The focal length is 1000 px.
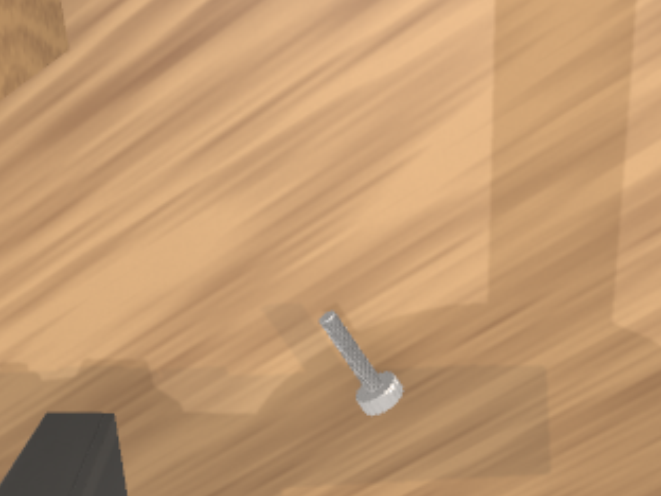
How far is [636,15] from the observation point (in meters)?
0.132

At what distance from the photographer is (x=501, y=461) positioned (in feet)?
0.543

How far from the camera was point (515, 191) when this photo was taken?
0.476 ft

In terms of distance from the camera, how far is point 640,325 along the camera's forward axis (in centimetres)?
15.2

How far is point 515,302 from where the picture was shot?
6.01 inches

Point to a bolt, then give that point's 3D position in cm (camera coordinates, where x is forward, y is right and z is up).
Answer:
[371, 382], at (15.6, 0.6, -2.1)

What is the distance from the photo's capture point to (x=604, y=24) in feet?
0.438

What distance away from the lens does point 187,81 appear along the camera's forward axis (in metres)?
0.142

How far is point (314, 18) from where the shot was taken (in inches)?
5.39
